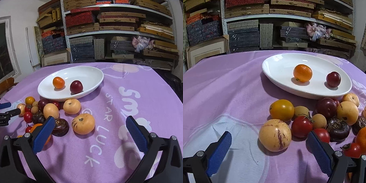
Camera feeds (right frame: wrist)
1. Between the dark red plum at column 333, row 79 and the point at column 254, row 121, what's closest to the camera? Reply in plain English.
Closer: the point at column 254, row 121
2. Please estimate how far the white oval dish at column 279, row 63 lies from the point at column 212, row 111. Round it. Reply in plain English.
It comes to 25 centimetres.
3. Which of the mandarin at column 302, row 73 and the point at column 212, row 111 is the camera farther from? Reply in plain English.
The mandarin at column 302, row 73, it's more distant.
